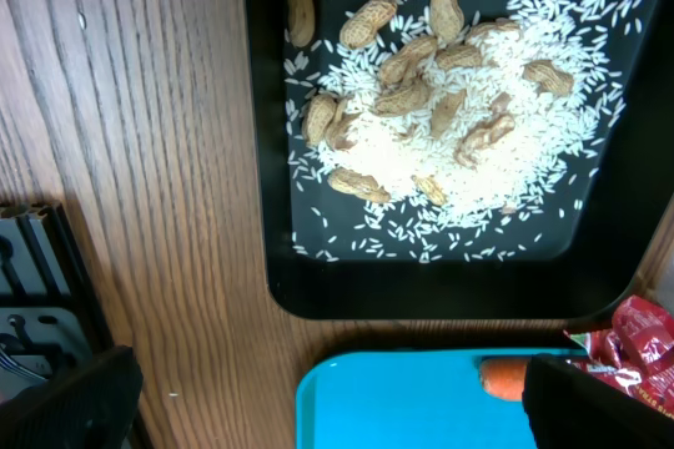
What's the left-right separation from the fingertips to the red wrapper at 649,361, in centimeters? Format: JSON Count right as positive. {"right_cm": 18.3}
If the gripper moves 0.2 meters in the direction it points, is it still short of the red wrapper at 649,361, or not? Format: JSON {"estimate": false}
